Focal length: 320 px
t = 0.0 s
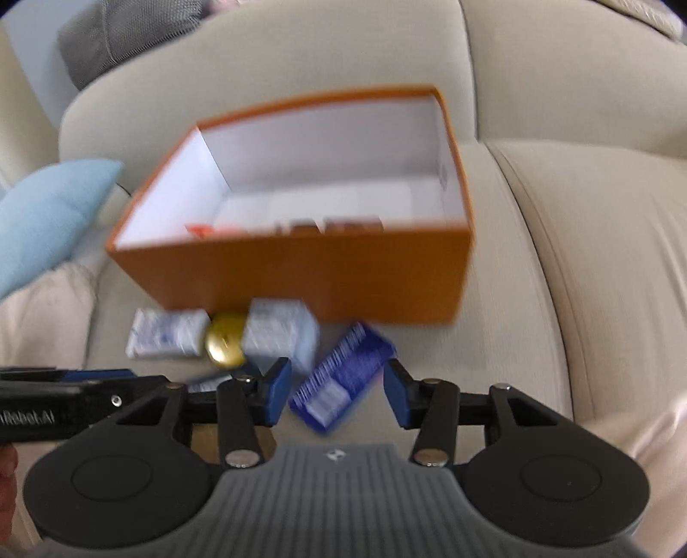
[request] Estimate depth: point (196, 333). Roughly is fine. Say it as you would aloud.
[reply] eleven inches
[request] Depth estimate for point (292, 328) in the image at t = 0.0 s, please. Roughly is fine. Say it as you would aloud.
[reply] nine inches
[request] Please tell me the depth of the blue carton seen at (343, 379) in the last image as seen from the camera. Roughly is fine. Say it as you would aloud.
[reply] ten inches
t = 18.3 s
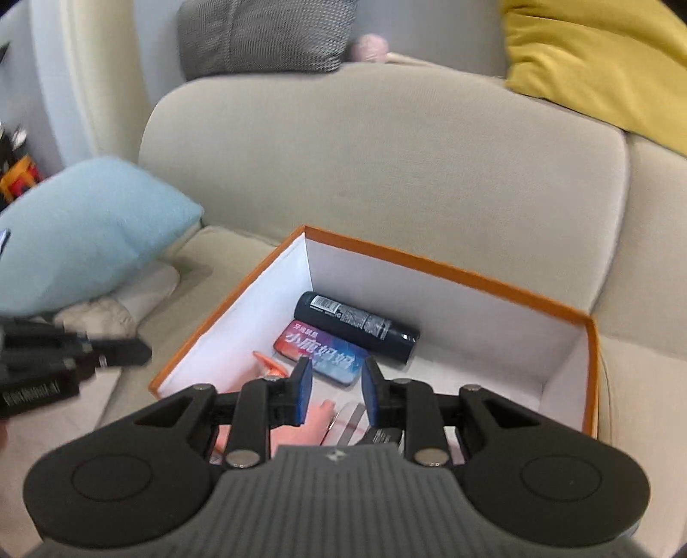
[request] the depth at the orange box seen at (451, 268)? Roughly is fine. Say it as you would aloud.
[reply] ten inches
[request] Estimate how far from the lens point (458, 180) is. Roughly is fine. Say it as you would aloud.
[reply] fifteen inches
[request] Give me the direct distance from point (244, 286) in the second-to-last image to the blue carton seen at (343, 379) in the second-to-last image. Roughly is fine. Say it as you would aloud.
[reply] four inches
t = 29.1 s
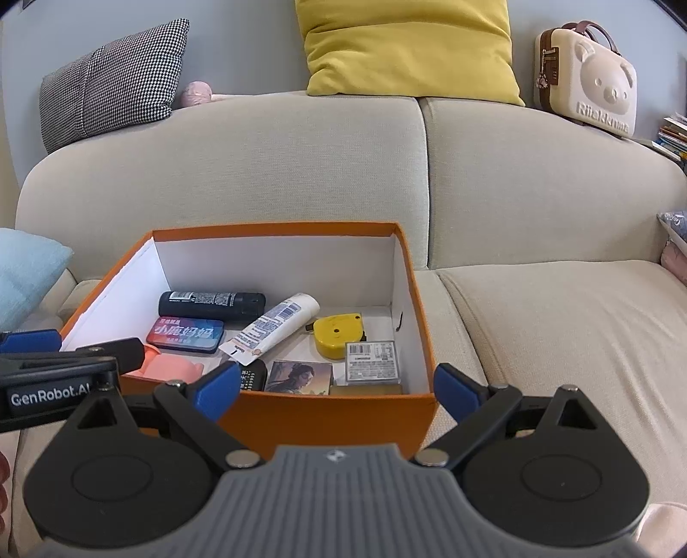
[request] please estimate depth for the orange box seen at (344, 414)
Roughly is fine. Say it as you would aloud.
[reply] seven inches
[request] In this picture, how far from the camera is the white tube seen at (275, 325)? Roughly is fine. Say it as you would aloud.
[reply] thirteen inches
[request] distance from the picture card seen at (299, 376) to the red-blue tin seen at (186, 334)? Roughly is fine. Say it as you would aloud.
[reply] six inches
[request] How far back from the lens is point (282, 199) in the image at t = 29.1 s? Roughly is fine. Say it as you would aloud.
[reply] nineteen inches
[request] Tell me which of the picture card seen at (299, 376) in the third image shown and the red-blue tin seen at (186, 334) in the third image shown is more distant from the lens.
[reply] the red-blue tin
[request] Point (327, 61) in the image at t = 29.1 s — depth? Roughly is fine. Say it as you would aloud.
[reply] eighteen inches
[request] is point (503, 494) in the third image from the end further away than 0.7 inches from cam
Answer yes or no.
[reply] yes
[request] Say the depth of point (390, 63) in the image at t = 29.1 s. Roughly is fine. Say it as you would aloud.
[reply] seventeen inches
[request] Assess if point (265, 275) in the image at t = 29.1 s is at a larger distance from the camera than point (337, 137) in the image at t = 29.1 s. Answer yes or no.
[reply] no
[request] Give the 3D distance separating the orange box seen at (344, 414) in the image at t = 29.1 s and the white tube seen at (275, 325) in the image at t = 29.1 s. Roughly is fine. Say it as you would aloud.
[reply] seven inches
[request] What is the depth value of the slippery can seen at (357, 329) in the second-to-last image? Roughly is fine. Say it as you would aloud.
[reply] twelve inches
